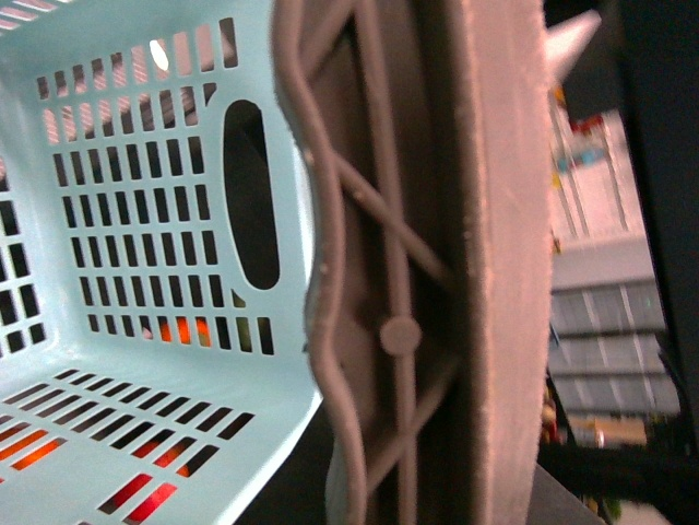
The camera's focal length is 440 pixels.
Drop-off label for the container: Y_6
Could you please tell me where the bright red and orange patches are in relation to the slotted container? Beyond its slots, outside it
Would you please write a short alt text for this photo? A pale turquoise slotted basket beside a brown ribbed piece, with a blurry background.
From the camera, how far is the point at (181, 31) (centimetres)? 23.5
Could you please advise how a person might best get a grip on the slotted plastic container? Hold it by the long oval opening in its side.
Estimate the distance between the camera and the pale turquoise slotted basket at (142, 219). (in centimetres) 28.1
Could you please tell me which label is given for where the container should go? Y_6
